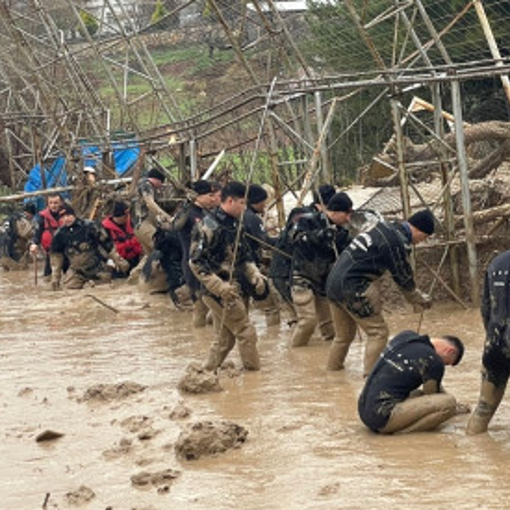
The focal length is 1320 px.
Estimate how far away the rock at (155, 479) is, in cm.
843.8
